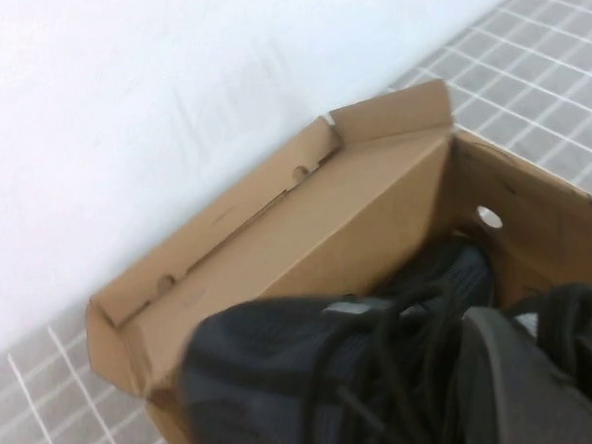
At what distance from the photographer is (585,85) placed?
2.149 ft

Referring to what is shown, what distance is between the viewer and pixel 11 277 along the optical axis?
1.967ft

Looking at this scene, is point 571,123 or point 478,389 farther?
point 571,123

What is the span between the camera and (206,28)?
1.836ft

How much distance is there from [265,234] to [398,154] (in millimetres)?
147

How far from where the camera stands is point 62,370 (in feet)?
1.981

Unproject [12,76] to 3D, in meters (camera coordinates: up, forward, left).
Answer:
(0.122, 0.489, 0.236)

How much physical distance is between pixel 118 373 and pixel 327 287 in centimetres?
17.5

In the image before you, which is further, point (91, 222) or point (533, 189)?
point (91, 222)

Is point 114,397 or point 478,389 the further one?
point 114,397

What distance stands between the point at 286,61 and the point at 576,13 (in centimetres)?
37.7

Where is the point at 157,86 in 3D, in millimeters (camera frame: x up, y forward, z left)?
(131, 563, 134)

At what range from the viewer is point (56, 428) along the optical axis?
0.560m

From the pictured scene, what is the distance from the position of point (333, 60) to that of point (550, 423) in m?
0.639

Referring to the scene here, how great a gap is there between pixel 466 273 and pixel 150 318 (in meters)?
0.292

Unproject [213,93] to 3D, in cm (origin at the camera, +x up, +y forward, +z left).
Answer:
(13.3, 60.2, 8.6)

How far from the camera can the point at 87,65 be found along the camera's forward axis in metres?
0.516

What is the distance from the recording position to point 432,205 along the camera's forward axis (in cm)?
50.5

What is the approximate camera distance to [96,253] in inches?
24.99

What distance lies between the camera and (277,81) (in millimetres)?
643

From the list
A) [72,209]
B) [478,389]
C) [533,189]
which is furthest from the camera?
[72,209]

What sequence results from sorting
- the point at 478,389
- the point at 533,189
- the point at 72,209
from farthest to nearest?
the point at 72,209, the point at 533,189, the point at 478,389

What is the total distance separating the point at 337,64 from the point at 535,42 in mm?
249
